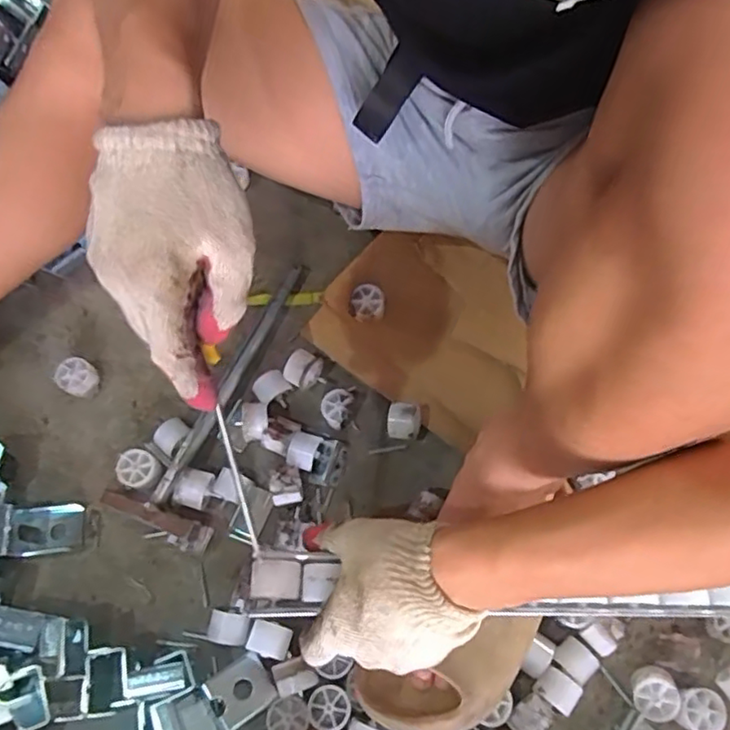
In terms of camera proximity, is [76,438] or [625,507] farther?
[76,438]

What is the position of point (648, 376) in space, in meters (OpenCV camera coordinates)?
(0.116, 0.005, 0.252)

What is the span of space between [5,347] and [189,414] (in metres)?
0.217

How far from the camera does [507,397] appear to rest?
1.955 feet

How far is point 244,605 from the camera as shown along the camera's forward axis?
0.524 m

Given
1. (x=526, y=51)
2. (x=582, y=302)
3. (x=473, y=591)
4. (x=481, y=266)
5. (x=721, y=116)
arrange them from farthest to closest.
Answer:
(x=481, y=266) > (x=473, y=591) > (x=526, y=51) > (x=582, y=302) > (x=721, y=116)

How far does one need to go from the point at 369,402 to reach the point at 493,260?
0.627 feet

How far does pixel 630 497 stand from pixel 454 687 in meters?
0.227

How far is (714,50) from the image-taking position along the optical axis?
0.173m

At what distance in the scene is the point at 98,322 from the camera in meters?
0.684

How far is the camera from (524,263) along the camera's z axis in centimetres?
48.8

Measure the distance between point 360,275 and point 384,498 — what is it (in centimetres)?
23.0

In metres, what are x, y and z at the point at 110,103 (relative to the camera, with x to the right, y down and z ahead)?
(-0.136, -0.139, 0.343)

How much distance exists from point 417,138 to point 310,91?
12.6 centimetres

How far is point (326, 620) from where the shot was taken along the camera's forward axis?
0.399 m

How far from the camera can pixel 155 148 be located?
32.7cm

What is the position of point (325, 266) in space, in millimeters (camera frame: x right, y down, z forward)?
(-43, -108, 690)

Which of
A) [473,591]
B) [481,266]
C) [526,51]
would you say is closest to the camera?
[526,51]

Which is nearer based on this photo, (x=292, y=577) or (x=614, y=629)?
(x=292, y=577)

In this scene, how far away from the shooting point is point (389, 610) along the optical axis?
14.92 inches

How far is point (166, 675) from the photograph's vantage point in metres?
0.501

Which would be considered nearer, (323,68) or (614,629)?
(614,629)

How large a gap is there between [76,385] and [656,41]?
575 millimetres
